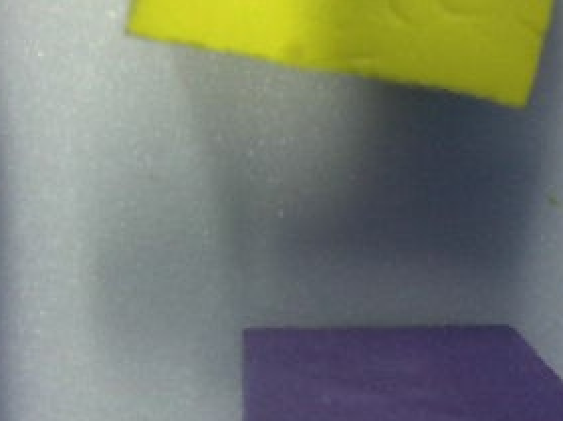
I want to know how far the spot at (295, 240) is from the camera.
0.195 meters
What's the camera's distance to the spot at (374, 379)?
0.172 meters
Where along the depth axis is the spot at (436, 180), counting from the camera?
0.194 meters
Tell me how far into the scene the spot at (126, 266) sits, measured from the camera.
0.195 meters
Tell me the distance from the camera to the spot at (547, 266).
0.198 meters
